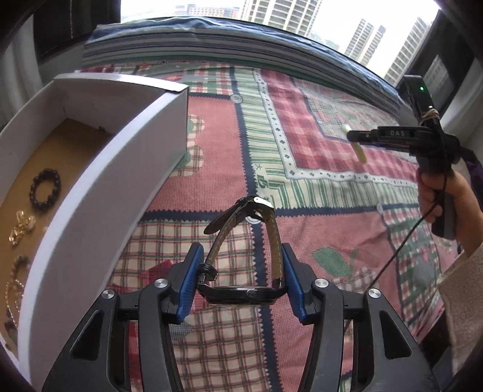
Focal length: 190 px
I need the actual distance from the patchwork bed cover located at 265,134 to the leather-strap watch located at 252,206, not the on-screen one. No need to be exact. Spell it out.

twenty-one centimetres

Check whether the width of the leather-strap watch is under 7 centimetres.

yep

